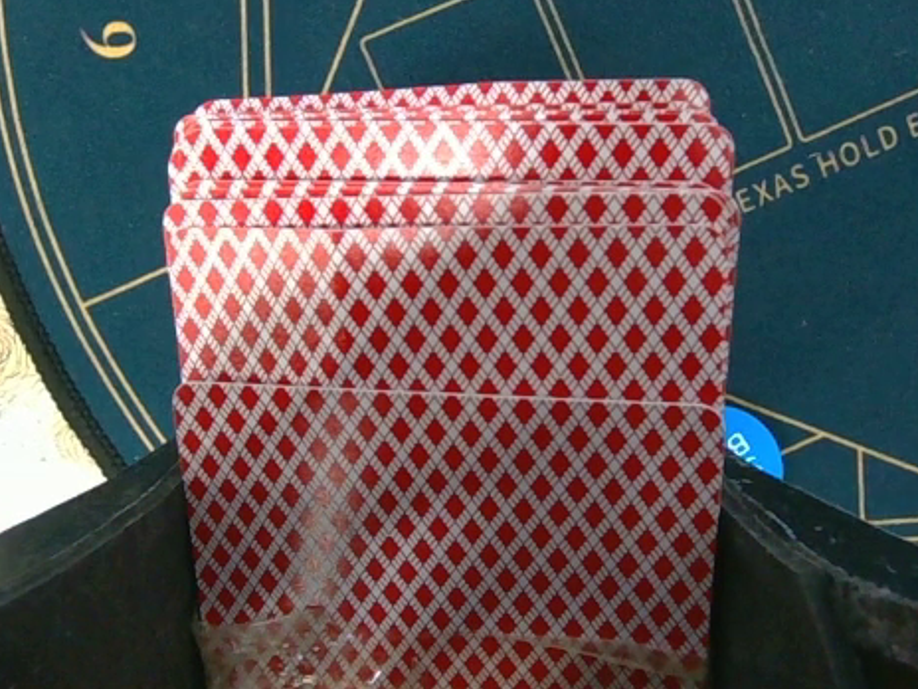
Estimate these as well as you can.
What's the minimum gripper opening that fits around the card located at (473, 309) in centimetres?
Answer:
1.8 centimetres
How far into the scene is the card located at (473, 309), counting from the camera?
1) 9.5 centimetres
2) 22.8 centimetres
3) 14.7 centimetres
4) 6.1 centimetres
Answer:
1) 9.5 centimetres
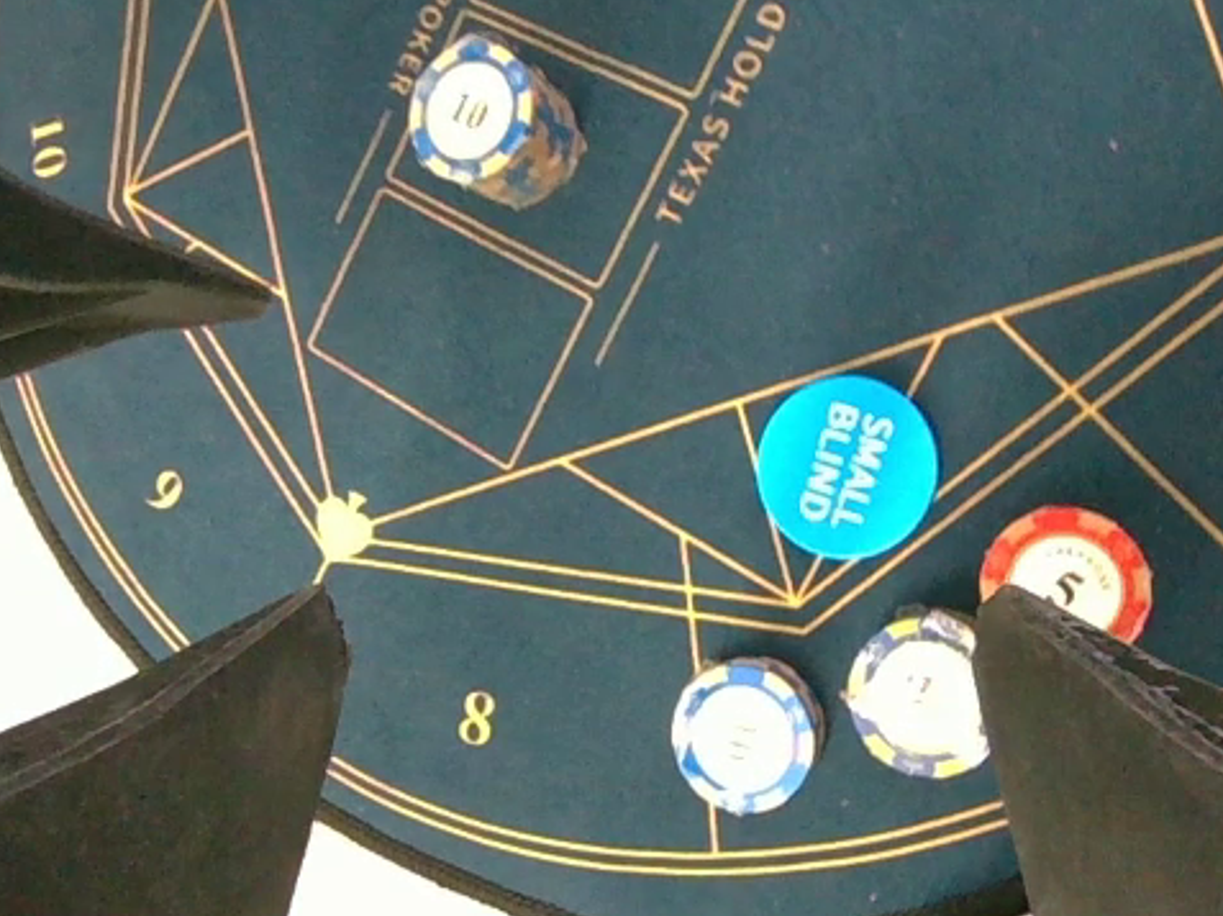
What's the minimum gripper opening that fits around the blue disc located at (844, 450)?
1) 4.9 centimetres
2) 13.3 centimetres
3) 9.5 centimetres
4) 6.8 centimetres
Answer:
1) 4.9 centimetres
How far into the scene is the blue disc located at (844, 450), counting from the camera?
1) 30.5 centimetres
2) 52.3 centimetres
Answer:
1) 30.5 centimetres
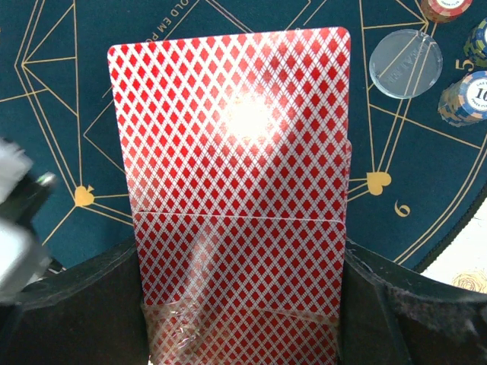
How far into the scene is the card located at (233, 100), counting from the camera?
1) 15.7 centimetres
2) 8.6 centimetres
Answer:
2) 8.6 centimetres
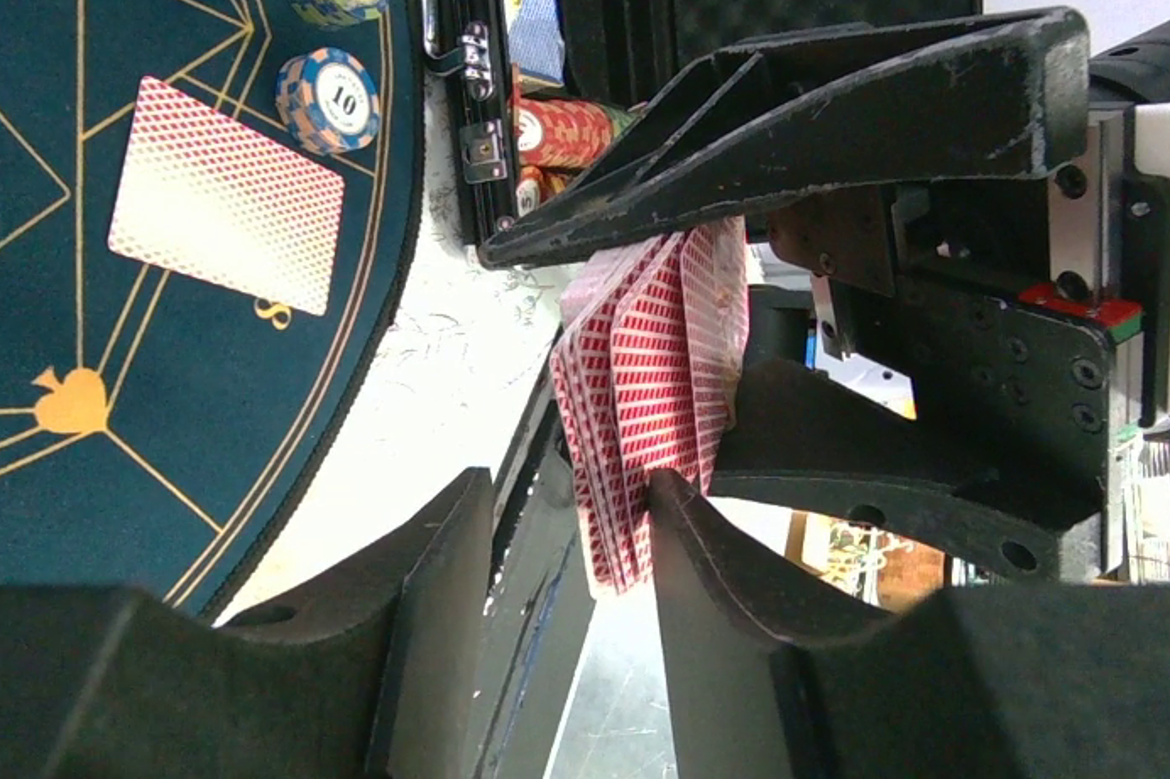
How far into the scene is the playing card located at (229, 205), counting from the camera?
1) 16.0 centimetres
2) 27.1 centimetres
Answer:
2) 27.1 centimetres
